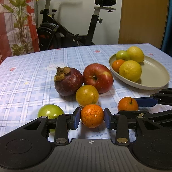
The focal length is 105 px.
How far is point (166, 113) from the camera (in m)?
0.11
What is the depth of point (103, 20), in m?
1.07
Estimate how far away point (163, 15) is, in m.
0.43
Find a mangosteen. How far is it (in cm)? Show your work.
Location: (68, 81)
Endpoints: (54, 82), (83, 79)
Span in the image = sqrt((83 - 54)^2 + (82 - 79)^2) = 29 px
Real span ≈ 5.8 cm
Depth = focal length * real span / span in the image = 105 * 5.8 / 29 = 21.0 cm
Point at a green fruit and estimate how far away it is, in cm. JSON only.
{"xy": [50, 111], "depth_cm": 14.9}
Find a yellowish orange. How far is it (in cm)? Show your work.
Location: (86, 95)
Endpoints: (75, 98), (98, 92)
Span in the image = sqrt((98 - 75)^2 + (98 - 92)^2) = 24 px
Real span ≈ 4.3 cm
Depth = focal length * real span / span in the image = 105 * 4.3 / 24 = 18.8 cm
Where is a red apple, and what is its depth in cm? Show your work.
Location: (98, 77)
Endpoints: (84, 68), (112, 86)
Span in the image = sqrt((112 - 84)^2 + (86 - 68)^2) = 33 px
Real span ≈ 6.9 cm
Depth = focal length * real span / span in the image = 105 * 6.9 / 33 = 22.0 cm
